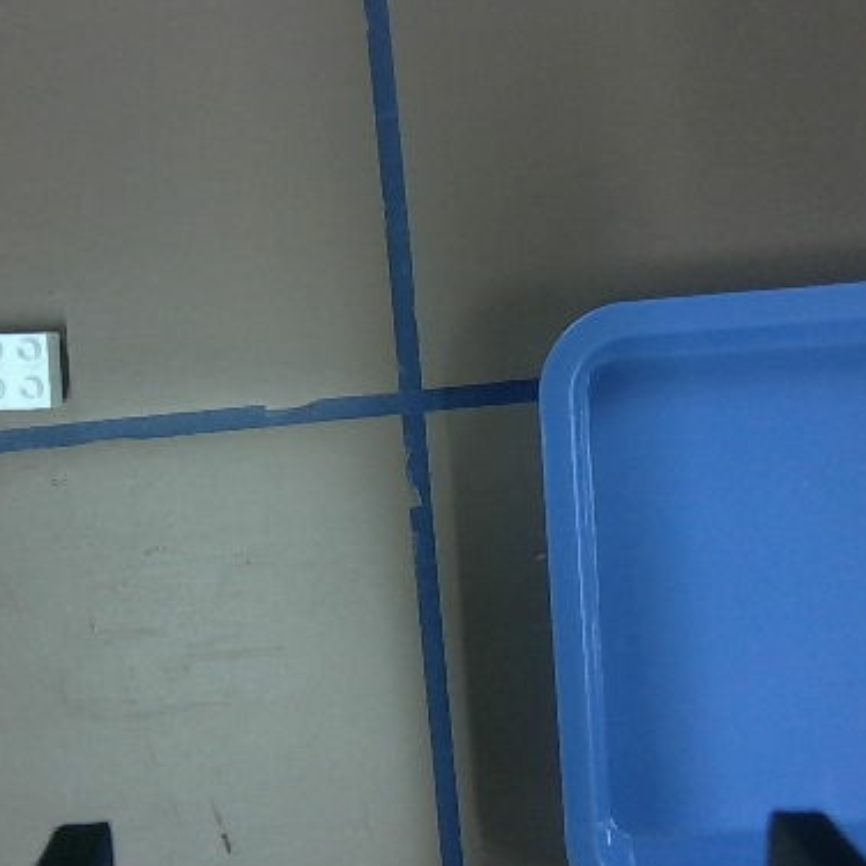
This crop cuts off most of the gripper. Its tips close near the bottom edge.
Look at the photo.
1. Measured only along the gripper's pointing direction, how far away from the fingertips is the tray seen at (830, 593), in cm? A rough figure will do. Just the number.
31
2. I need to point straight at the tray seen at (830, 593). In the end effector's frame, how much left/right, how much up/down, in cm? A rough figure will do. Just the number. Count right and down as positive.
[20, 4]
